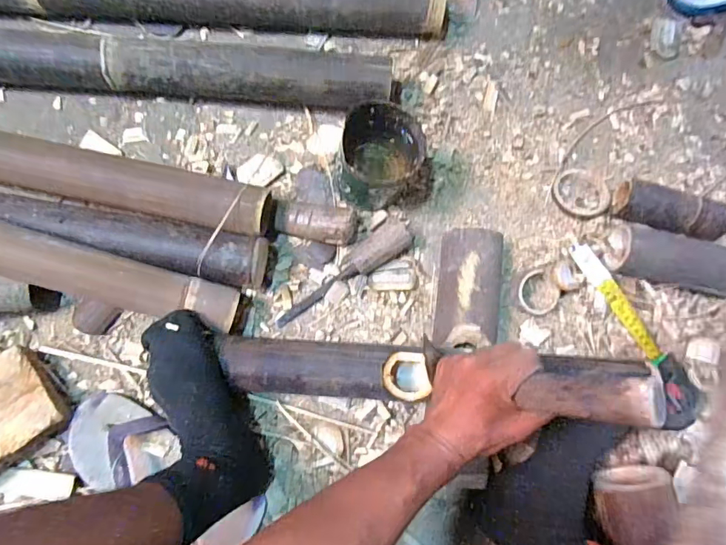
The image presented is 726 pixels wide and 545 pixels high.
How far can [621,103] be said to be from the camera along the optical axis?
68.2 centimetres

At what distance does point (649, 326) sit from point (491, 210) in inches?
10.02

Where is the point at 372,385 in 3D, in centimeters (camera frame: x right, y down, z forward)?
(1.0, 12.6, 51.7)

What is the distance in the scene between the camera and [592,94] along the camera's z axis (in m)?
0.683

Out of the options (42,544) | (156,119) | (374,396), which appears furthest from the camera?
(156,119)

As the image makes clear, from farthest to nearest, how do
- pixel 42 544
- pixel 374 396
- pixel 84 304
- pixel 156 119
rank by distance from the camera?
pixel 156 119, pixel 84 304, pixel 374 396, pixel 42 544

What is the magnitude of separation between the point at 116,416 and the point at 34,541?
0.242 metres

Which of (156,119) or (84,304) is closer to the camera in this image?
(84,304)

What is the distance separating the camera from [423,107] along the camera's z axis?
0.660 metres

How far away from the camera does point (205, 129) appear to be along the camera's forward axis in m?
0.641

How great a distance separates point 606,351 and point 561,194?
21.7 cm

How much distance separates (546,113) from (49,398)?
746 mm

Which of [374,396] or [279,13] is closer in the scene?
[374,396]

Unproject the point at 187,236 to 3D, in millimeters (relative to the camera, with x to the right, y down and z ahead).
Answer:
(-212, -43, 549)

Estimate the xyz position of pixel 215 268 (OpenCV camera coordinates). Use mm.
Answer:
(-177, -5, 547)

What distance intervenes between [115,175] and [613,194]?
0.656m

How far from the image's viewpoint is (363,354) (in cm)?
52.6

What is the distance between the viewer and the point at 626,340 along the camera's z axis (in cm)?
61.4

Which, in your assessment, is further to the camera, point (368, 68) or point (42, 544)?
point (368, 68)

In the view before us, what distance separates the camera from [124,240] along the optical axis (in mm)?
539

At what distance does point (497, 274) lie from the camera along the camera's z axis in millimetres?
602

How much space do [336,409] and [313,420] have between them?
0.032 meters

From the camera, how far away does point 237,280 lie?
559 mm
